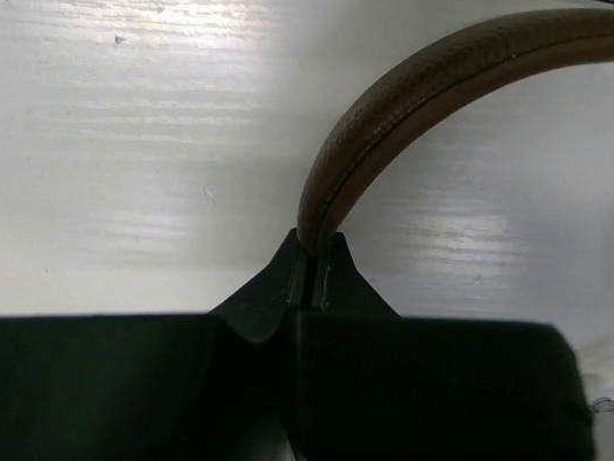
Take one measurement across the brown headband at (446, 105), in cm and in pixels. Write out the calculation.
Physical span ≈ 8.7 cm
Opposite edges: (302, 191), (609, 10)
Apparent span = √((609 - 302)² + (191 - 10)²) = 356 px
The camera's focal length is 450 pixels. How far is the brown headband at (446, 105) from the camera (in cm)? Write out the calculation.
Distance from the camera = focal length × physical span / apparent span = 450 × 8.7 / 356 = 11.0 cm
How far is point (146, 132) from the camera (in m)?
0.136
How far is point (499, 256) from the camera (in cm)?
15.9
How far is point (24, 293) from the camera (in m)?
0.153
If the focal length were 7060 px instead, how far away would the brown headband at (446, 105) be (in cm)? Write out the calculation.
Distance from the camera = focal length × physical span / apparent span = 7060 × 8.7 / 356 = 172.5 cm
